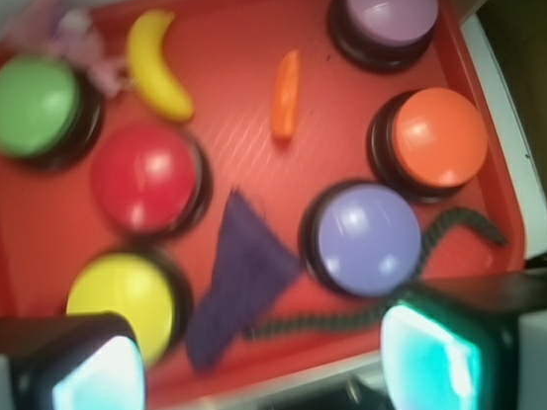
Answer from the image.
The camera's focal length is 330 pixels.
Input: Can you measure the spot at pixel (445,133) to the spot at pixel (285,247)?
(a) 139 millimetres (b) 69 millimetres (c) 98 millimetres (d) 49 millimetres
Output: (a) 139 millimetres
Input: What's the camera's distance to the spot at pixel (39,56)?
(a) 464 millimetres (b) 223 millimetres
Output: (b) 223 millimetres
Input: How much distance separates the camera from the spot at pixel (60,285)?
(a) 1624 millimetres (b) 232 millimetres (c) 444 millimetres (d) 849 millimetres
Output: (b) 232 millimetres
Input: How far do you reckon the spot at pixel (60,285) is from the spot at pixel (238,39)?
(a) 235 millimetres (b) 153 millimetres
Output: (a) 235 millimetres
